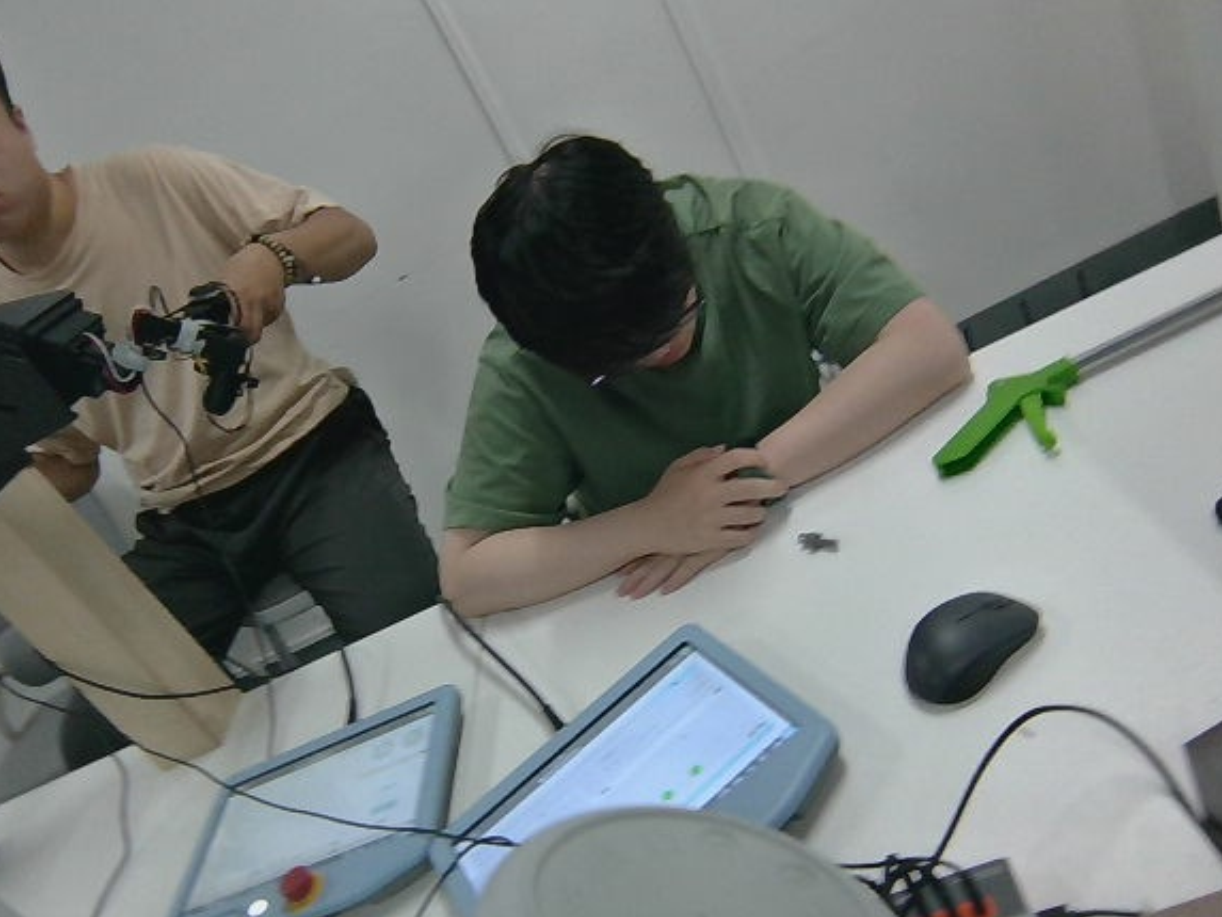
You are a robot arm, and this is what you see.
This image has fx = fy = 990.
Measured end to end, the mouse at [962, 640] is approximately 101 mm.
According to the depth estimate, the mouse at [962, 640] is 717 mm from the camera.
